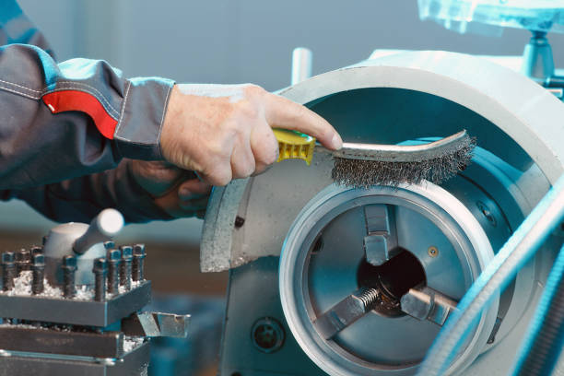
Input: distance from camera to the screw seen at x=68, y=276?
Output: 0.774 m
